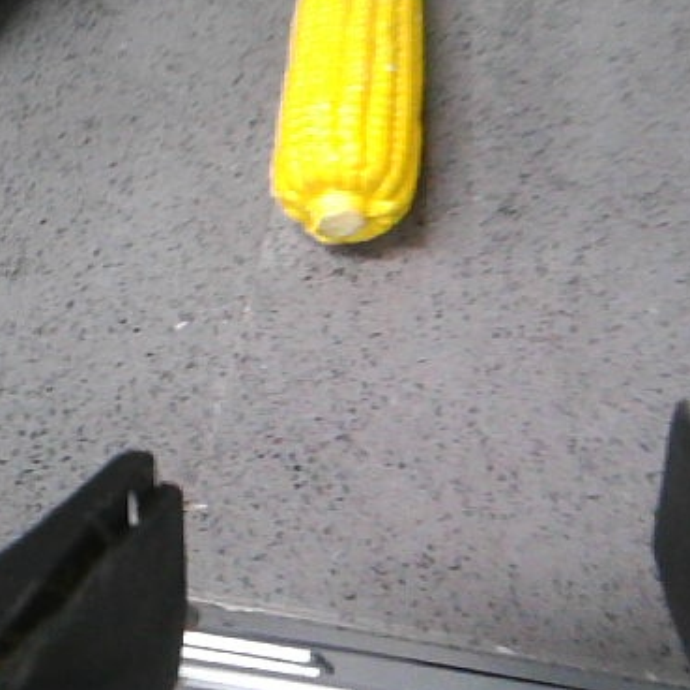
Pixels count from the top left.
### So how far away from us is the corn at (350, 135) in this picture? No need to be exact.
29 cm

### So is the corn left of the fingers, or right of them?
left

